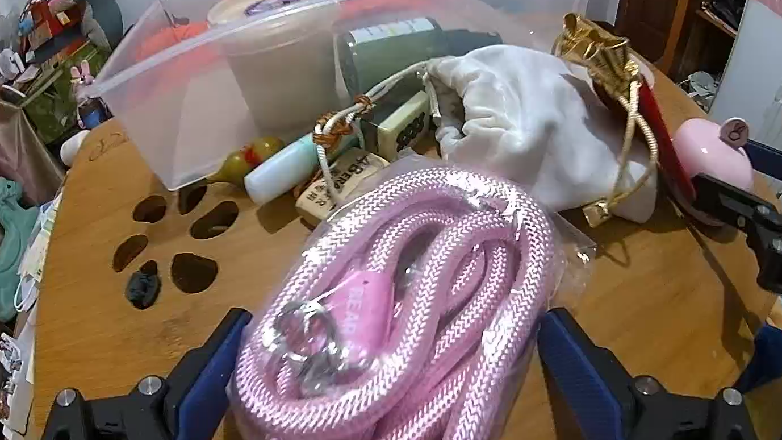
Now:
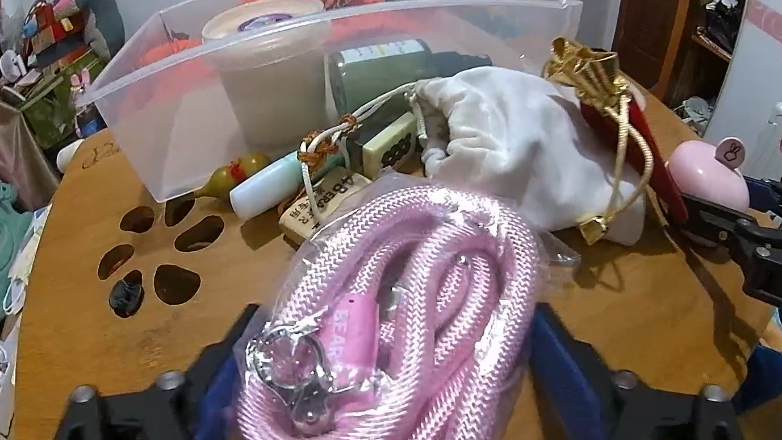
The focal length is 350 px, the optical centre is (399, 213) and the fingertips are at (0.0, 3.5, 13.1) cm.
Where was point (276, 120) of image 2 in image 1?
[287, 103]
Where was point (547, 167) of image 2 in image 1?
[561, 146]
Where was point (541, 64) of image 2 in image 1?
[551, 41]
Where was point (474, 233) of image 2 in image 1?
[491, 219]
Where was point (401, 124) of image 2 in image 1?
[414, 103]
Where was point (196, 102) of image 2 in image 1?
[204, 89]
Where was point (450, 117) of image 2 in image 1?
[464, 97]
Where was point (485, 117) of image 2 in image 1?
[499, 96]
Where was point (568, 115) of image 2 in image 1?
[579, 95]
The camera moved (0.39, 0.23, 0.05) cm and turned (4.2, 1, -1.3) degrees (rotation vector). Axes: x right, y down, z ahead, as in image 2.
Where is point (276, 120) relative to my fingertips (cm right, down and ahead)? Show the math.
Match in image 1: (287, 103)
Lens distortion: small
Without the rotation = (287, 103) rotated by (-4.2, -1, 1.3) degrees = (285, 128)
Parallax in x = 285 − 276 = 9 px, too small to triangulate
Estimated depth ≈ 15.2 cm
Right of the camera ≈ -5.7 cm
Down from the camera ≈ -4.3 cm
Offset = (right, down, depth) − fingertips = (-5.7, -4.3, 15.2) − (0.0, 3.5, 13.1) = (-5.7, -7.8, 2.1) cm
Between the fingers? no
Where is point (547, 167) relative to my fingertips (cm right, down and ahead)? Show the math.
Match in image 1: (561, 146)
Lens distortion: too large to triangulate
Estimated depth ≈ 12.3 cm
Right of the camera ≈ 5.6 cm
Down from the camera ≈ -1.7 cm
Offset = (right, down, depth) − fingertips = (5.6, -1.7, 12.3) − (0.0, 3.5, 13.1) = (5.6, -5.2, -0.8) cm
Between the fingers? no
